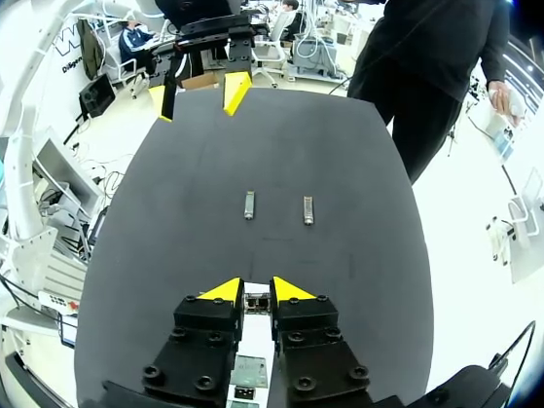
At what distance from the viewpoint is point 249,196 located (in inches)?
14.50

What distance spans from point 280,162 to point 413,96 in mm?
522

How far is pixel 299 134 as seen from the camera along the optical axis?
0.458 m

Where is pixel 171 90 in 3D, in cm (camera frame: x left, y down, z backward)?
(10.4, -12.1, -17.4)

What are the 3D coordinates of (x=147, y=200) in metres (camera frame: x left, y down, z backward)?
(0.254, -0.009, -0.366)

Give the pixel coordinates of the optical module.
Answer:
(257, 296)

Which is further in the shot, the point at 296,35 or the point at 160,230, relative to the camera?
the point at 296,35

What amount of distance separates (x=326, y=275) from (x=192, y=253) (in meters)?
0.218

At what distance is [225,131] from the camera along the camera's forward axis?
0.464 meters

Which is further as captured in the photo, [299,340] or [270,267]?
[270,267]

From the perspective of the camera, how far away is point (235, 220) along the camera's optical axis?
34.7 cm

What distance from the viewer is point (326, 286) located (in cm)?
28.9

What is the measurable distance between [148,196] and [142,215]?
46 millimetres

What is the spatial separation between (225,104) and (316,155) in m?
0.300

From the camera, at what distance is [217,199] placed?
369mm

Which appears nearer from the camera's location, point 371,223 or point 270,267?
point 270,267

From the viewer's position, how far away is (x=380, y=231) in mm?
335

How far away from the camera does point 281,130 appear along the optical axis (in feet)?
1.528
